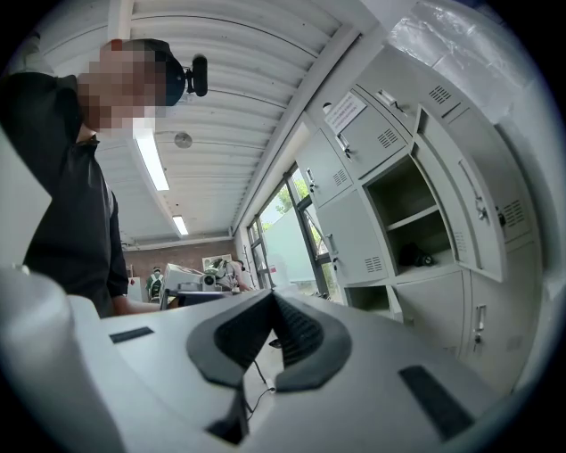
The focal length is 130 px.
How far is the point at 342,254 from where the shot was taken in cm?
65.4

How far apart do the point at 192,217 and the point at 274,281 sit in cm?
277.5

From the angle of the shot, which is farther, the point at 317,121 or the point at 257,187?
the point at 257,187

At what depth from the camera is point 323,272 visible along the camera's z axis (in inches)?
77.44

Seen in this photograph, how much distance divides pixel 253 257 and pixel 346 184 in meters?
3.890

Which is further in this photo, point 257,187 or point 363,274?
point 257,187

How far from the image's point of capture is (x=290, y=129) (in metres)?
1.505

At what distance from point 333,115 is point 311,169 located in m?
0.343

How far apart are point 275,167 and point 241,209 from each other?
169.1 centimetres

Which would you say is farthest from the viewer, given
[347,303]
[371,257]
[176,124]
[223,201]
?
[223,201]

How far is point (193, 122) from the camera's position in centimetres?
115.7

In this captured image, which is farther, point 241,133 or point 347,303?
point 241,133

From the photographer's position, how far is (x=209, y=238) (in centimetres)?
415.0

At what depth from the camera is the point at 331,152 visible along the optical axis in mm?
662

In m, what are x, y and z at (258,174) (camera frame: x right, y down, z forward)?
(-0.417, -0.909, 2.231)

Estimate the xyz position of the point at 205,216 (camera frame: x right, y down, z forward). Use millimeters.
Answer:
(-2058, -272, 3271)

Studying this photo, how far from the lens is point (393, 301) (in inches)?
13.84

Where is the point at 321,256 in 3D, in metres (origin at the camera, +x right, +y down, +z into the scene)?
(0.560, 0.437, 1.908)

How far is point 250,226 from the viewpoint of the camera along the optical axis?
13.721 ft

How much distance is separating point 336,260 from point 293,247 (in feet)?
5.817

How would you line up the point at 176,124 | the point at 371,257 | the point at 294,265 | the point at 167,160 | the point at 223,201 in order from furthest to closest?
1. the point at 223,201
2. the point at 294,265
3. the point at 167,160
4. the point at 176,124
5. the point at 371,257

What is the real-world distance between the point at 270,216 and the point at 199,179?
65.09 inches

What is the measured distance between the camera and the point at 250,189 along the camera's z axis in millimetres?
2631
